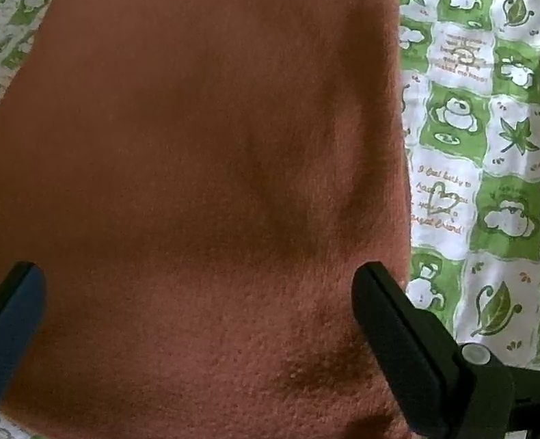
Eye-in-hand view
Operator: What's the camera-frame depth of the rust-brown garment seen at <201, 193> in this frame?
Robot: 6.4 in
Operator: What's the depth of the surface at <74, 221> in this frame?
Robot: 6.4 in
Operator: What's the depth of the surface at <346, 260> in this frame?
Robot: 5.7 in
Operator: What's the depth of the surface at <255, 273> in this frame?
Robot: 5.8 in
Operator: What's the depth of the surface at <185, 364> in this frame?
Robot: 5.6 in
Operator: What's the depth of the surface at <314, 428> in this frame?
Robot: 5.3 in
